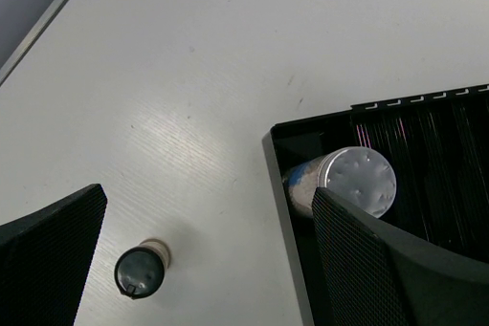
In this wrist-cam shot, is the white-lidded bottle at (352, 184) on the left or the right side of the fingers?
right
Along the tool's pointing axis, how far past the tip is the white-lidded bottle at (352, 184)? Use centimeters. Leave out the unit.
7.6
